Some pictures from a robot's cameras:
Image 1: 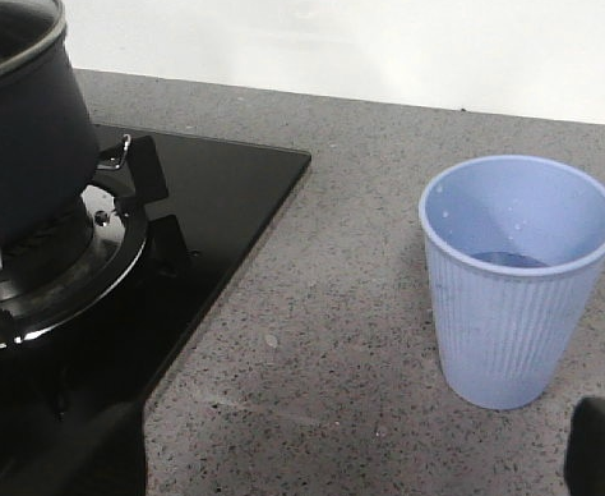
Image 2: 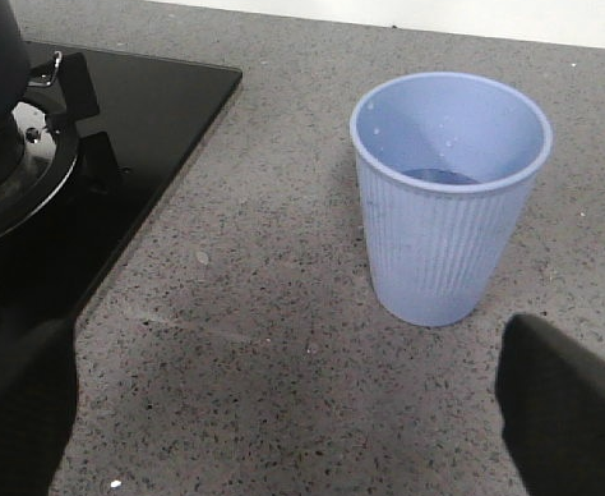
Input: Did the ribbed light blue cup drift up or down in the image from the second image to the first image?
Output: down
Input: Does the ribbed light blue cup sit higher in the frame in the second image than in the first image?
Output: yes
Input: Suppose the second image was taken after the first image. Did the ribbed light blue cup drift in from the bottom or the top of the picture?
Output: the bottom
